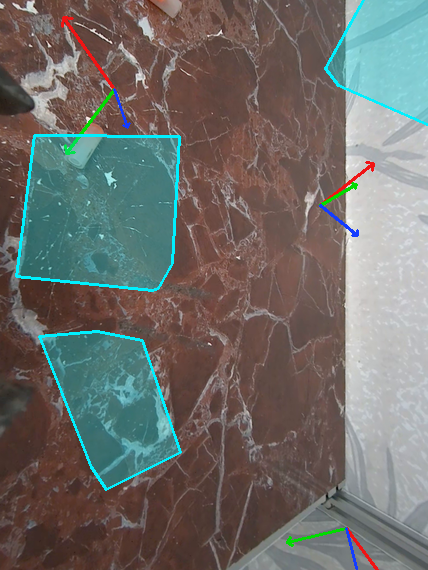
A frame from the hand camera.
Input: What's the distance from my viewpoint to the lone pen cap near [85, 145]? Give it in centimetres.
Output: 22.1 centimeters
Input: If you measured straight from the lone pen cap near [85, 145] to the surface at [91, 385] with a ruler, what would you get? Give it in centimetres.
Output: 19.7 centimeters
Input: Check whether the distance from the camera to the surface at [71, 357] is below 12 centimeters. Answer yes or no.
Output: No
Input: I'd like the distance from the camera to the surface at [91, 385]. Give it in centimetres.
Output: 25.6 centimeters
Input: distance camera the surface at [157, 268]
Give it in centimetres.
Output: 28.6 centimeters
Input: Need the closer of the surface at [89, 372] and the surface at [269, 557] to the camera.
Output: The surface at [89, 372]
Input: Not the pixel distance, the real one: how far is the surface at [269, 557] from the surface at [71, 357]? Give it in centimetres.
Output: 44.2 centimeters
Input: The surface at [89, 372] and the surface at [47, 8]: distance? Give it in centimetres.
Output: 29.6 centimeters
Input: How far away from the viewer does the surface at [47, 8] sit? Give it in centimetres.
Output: 20.1 centimeters
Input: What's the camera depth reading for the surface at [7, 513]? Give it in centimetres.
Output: 22.6 centimeters
